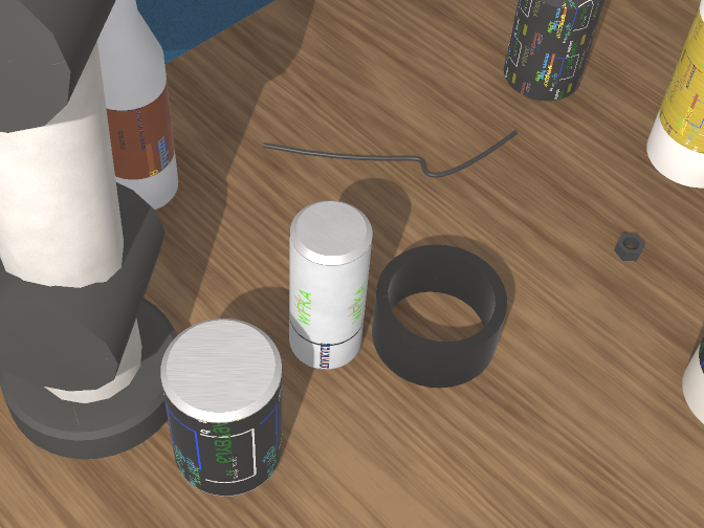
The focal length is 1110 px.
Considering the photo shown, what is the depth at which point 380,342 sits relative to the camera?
79.7 cm

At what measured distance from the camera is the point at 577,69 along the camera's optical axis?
3.120 feet

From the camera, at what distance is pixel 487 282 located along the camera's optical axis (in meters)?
0.80

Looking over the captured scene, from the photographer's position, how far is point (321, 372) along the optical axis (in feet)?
2.63

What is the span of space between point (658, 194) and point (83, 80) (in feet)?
1.80

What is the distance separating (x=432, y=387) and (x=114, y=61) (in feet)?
1.05

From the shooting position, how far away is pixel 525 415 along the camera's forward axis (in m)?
0.79

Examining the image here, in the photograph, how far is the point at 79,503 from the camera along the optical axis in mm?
731

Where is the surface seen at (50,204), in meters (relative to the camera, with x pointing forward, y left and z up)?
(0.573, 0.157, 0.031)

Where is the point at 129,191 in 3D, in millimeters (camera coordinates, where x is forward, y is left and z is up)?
(684, 138, 45)

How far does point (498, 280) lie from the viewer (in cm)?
79.9

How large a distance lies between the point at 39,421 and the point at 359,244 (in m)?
0.24

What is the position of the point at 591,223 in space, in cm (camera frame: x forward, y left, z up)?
(89.7, -19.2, 3.2)

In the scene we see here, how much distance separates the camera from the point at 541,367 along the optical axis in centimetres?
81.3

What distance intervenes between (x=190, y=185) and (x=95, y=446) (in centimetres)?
25.2

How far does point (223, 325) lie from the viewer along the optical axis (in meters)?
0.69
